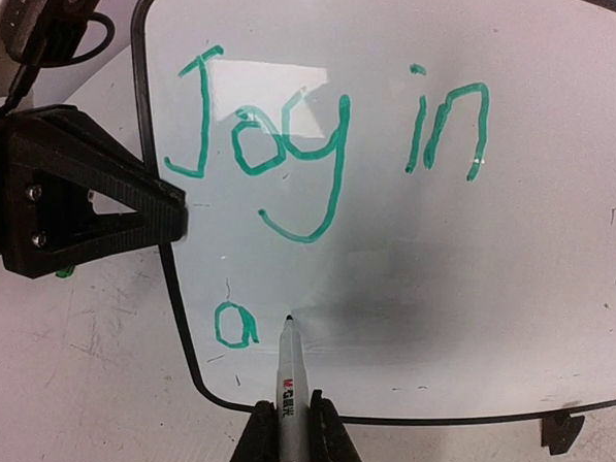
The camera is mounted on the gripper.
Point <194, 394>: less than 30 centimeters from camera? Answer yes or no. Yes
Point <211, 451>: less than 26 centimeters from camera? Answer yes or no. Yes
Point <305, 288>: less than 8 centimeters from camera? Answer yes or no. No
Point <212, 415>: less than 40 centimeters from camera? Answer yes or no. Yes
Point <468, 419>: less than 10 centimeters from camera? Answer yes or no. No
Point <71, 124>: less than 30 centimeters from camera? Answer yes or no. Yes
